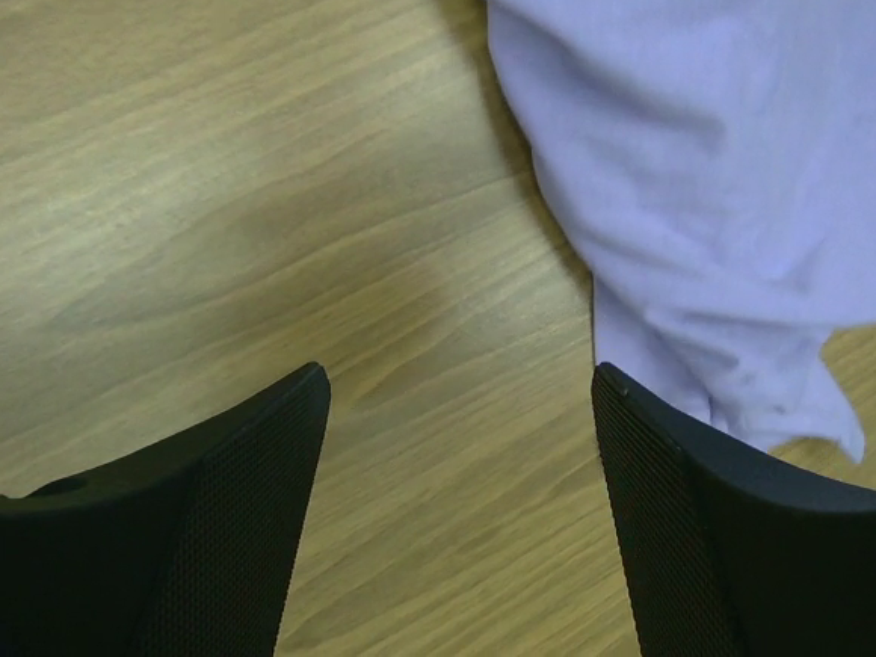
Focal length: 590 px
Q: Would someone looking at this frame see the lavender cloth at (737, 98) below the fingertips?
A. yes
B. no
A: B
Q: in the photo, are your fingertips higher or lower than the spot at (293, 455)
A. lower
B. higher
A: B
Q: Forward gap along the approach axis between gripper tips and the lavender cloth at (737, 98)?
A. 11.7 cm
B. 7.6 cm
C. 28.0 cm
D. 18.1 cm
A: A
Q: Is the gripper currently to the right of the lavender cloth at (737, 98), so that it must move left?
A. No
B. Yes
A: A
